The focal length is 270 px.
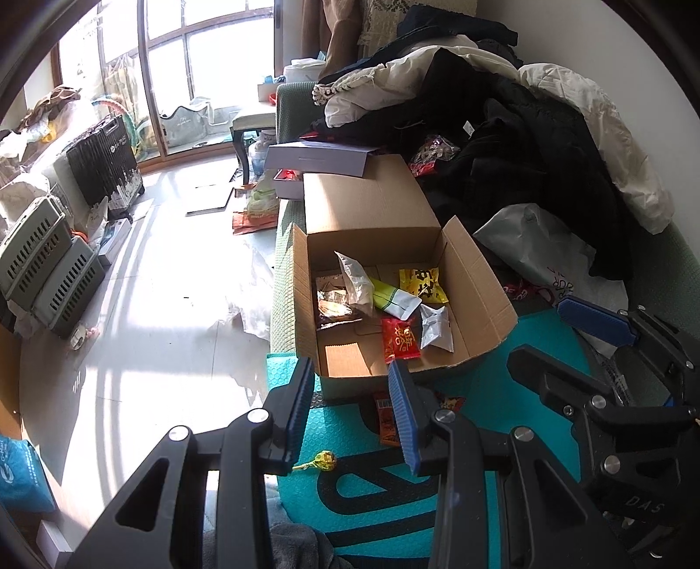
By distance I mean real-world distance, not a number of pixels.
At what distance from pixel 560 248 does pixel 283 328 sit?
0.57 m

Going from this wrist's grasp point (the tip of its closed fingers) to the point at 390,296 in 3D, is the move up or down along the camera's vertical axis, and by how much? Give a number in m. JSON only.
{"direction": "up", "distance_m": 0.035}

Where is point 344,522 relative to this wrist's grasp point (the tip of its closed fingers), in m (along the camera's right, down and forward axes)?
(-0.005, 0.240, 0.109)

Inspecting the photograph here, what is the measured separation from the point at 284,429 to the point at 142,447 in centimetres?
91.6

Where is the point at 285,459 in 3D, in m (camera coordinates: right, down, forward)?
(-0.018, 0.046, 0.064)

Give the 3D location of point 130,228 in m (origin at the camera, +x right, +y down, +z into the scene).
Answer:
(-1.261, -0.389, 1.127)

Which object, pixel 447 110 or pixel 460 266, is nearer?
pixel 460 266

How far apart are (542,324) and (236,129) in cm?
137.0

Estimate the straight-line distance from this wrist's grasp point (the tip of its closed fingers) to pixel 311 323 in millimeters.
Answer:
178

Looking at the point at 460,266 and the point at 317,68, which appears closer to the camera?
the point at 460,266

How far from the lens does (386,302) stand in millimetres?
414

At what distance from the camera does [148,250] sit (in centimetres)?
103.9

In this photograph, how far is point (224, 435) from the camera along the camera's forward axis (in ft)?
0.21

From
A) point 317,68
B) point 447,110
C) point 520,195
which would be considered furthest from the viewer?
point 317,68

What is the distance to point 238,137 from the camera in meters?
1.06

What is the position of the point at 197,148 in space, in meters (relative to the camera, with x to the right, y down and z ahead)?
(-1.153, -1.121, 1.576)

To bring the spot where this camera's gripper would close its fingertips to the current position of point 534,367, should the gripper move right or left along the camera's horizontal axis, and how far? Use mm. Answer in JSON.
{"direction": "right", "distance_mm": 78}

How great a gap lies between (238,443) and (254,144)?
163.0 centimetres

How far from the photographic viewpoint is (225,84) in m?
1.81

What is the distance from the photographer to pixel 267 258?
40.99 inches

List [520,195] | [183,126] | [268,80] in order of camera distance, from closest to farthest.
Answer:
[520,195] < [268,80] < [183,126]

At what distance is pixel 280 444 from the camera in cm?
6.7

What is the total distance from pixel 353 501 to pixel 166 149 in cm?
237.9

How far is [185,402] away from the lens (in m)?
0.68

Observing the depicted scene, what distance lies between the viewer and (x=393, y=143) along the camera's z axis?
614 millimetres

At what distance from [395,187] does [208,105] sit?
8.116 ft

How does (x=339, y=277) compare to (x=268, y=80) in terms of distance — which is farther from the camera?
(x=268, y=80)
